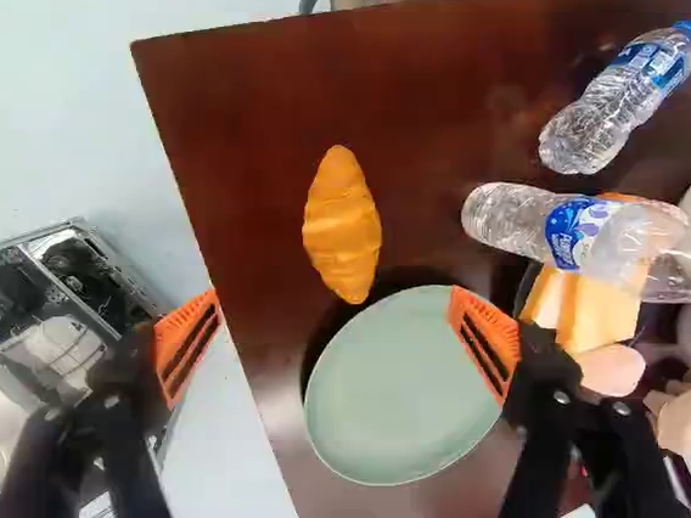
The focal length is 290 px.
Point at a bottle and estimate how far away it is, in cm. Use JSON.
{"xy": [583, 138], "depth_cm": 26.3}
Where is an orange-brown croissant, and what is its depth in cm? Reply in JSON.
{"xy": [342, 229], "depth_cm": 23.8}
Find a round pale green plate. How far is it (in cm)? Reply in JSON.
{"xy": [399, 403], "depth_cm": 34.5}
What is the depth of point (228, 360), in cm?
110.9
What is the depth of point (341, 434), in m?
0.331
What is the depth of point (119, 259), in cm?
90.3
